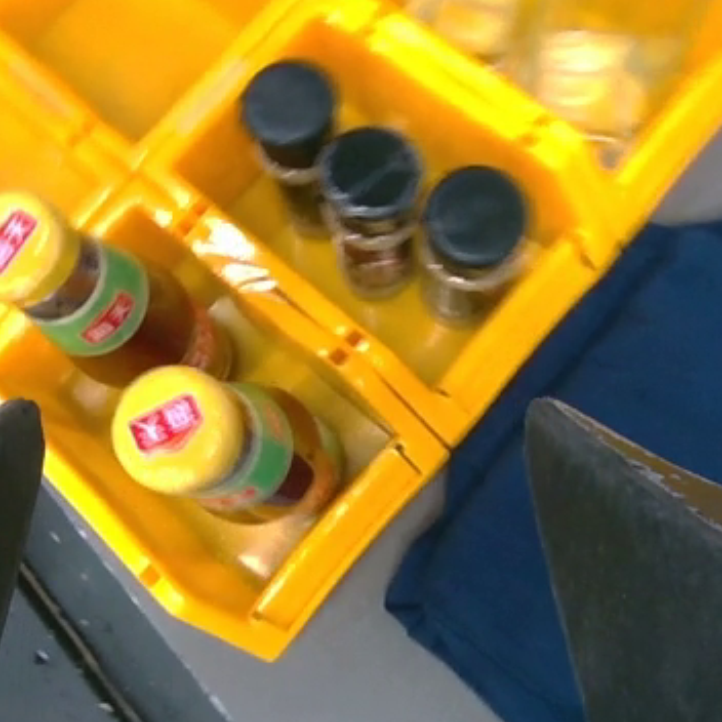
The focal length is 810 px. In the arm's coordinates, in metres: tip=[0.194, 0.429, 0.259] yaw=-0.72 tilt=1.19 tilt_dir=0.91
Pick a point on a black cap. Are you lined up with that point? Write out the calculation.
Black cap: pixel (288, 105)
Spot straight below the gripper: (349, 501)
Offset right in the picture ≈ -0.019 m
Offset up in the picture ≈ 0.149 m
Picture right, in the arm's axes = (cos(yaw), sin(yaw)) = (cos(-0.72), sin(-0.72)) = (0.752, -0.659)
Picture up, in the arm's axes = (-sin(yaw), cos(yaw)) = (0.659, 0.752)
Move = offset right × picture right + offset up × picture up = -0.019 × (0.752, -0.659) + 0.149 × (0.659, 0.752) = (0.084, 0.125) m
Goal = tip + move = (0.194, 0.429) + (0.084, 0.125) = (0.278, 0.554) m
Distance to move = √(0.084² + 0.125²) = 0.151 m
Lined up (within 0.02 m)? 0.151 ≥ 0.02, so no
